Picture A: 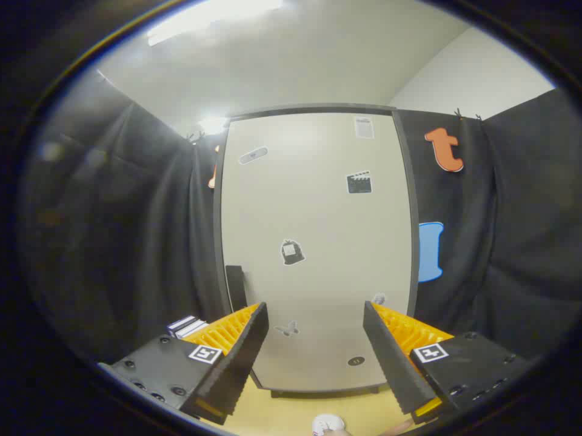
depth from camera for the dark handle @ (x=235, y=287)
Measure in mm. 321
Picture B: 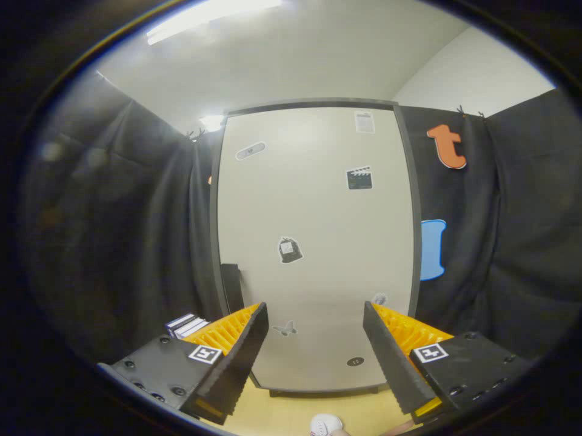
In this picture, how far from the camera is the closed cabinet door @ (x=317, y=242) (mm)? 325
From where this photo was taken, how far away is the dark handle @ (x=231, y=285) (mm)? 312
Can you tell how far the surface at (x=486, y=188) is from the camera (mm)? 600
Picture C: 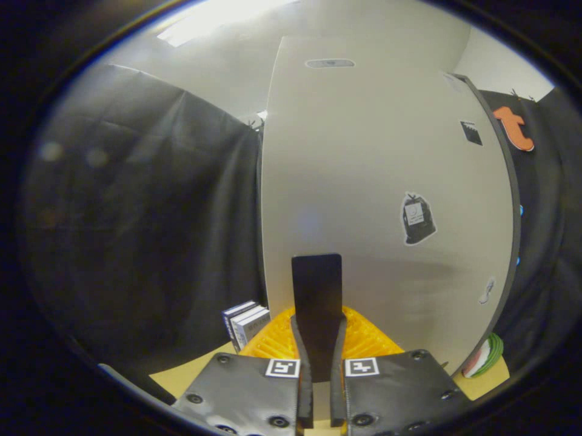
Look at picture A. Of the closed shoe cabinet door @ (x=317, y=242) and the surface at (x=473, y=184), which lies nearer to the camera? closed shoe cabinet door @ (x=317, y=242)
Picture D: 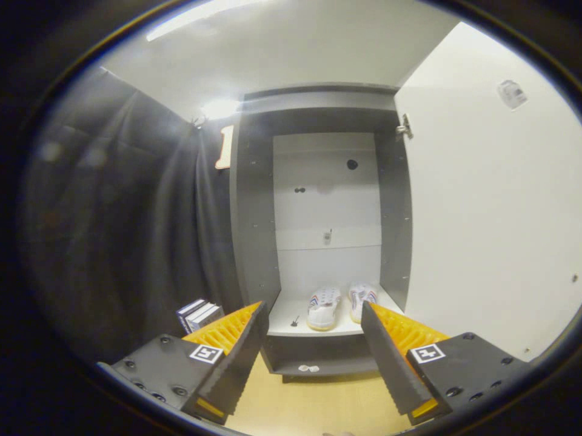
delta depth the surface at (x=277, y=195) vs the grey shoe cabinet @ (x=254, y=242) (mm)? 217
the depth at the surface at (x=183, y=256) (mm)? 857
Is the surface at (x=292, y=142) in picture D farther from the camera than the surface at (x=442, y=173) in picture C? yes
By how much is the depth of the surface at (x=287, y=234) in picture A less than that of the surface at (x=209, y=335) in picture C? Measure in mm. 371
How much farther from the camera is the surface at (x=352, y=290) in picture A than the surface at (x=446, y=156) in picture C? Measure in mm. 182
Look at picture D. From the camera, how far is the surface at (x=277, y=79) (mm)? 1433
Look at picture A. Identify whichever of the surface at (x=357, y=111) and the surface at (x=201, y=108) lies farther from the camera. surface at (x=201, y=108)
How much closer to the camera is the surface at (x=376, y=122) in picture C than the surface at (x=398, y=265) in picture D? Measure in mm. 286
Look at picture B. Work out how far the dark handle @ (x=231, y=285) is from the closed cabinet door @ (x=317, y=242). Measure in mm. 169
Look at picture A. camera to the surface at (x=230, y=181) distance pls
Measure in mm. 369
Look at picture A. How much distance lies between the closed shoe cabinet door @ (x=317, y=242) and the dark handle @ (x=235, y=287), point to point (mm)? 170
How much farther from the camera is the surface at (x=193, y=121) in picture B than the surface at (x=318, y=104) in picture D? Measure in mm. 1680
